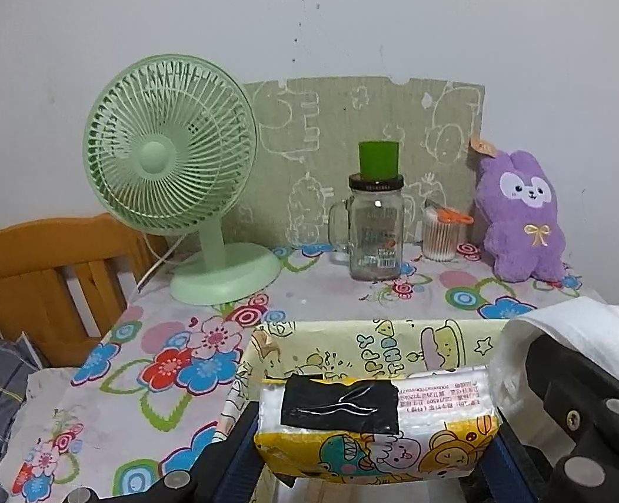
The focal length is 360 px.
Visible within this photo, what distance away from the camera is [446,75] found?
0.504 meters

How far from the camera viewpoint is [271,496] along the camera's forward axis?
0.203 metres

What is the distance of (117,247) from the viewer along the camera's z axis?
622 millimetres

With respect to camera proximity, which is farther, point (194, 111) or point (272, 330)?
point (194, 111)

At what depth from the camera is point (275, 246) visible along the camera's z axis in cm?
64.3

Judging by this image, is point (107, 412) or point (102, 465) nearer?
point (102, 465)

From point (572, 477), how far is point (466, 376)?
59mm

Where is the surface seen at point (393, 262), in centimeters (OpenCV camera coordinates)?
(11.2, 1.3, 47.9)

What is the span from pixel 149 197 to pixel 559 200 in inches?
26.16

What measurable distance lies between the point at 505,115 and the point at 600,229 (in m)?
0.321

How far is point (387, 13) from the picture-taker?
473mm

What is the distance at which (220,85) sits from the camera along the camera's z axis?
34.9 centimetres

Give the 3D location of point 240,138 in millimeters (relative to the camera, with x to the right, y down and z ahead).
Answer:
(-78, -124, 380)

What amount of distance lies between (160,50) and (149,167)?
1.025 feet

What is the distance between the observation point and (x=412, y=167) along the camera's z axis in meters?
0.571

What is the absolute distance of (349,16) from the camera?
0.482 meters

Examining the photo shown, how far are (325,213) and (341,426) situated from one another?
538 millimetres

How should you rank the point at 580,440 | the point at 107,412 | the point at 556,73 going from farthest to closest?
the point at 556,73 → the point at 107,412 → the point at 580,440

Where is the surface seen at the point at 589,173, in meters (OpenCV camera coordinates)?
(0.512, -0.175, 0.526)

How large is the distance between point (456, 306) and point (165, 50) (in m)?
0.612

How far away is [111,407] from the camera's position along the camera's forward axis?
310mm

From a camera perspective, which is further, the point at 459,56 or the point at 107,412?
the point at 459,56

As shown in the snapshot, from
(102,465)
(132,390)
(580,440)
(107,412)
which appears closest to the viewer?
(580,440)
